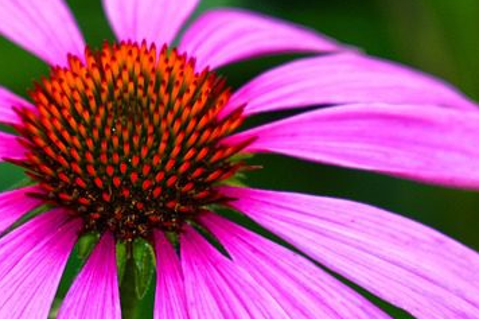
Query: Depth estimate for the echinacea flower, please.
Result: 0.24 m
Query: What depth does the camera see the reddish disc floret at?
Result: 0.25 m
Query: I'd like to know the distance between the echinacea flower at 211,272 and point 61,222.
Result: 0.02 m
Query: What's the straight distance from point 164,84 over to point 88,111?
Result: 0.01 m
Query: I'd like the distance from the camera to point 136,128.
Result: 0.25 m
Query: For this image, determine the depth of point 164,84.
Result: 0.26 m
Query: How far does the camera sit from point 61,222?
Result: 0.25 m
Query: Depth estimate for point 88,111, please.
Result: 0.26 m
